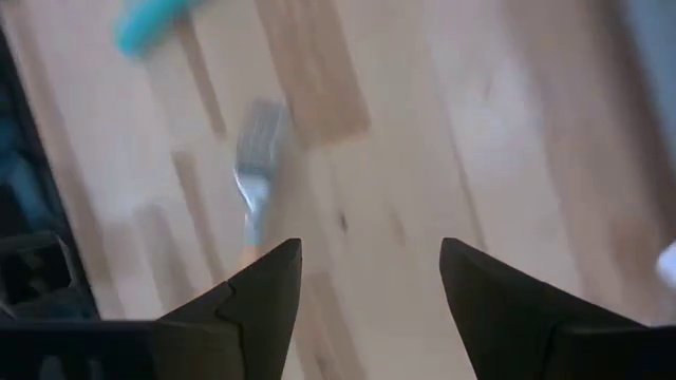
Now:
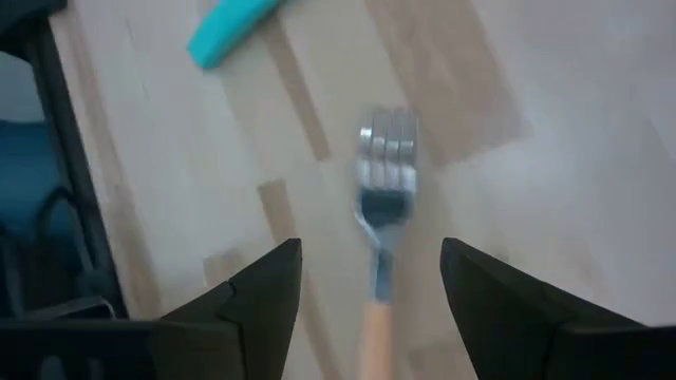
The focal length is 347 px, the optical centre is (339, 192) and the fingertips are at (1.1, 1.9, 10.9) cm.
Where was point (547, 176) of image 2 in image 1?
[379, 160]
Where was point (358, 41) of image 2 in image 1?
[250, 42]
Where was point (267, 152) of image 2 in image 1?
[178, 126]
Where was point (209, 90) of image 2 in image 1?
[134, 75]
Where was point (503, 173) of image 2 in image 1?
[349, 157]
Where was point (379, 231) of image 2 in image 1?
[252, 195]
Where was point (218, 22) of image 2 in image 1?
[134, 20]
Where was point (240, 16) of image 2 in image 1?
[152, 16]
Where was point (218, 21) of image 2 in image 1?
[134, 19]
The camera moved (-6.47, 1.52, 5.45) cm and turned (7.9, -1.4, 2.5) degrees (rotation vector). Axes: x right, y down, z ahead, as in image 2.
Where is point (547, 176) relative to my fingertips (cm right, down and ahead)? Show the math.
Match in image 1: (379, 160)
Lens distortion: small
Without the rotation = (379, 160) rotated by (-7.9, 1.4, -2.5) degrees = (387, 206)
Disparity in x = 387 − 547 = -160 px
Pixels from centre = 387 − 339 = 48 px
Depth = (focal length × move right − pixels from centre × move ahead) / disparity = (347 × (-6.47) − 48 × 5.45) / (-160) = (-2245.09 − 261.6) / (-160) = -2506.69 / (-160) = 15.7 cm
Right of the camera = (x − centre x) × depth / focal length = (547 − 339) × 15.7 / 347 = 9.4 cm
Down from the camera = (y − centre y) × depth / focal length = (176 − 192) × 15.7 / 347 = -0.7 cm
Offset = (right, down, depth) − fingertips = (9.4, -0.7, 15.7) − (1.1, 1.9, 10.9) = (8.3, -2.6, 4.8) cm
Between the fingers? no
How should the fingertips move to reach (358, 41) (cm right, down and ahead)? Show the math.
Match in image 1: (250, 42)
Lens distortion: small
Without the rotation = (250, 42) rotated by (-7.9, 1.4, -2.5) degrees = (258, 100)
Disparity in x = 258 − 358 = -100 px
Pixels from centre = 258 − 339 = -81 px
Depth = (focal length × move right − pixels from centre × move ahead) / disparity = (347 × (-6.47) − (-81) × 5.45) / (-100) = (-2245.09 − (-441.45)) / (-100) = -1803.64 / (-100) = 18.0 cm
Right of the camera = (x − centre x) × depth / focal length = (358 − 339) × 18.0 / 347 = 1.0 cm
Down from the camera = (y − centre y) × depth / focal length = (41 − 192) × 18.0 / 347 = -7.8 cm
Offset = (right, down, depth) − fingertips = (1.0, -7.8, 18.0) − (1.1, 1.9, 10.9) = (-0.1, -9.7, 7.1) cm
Between the fingers? no
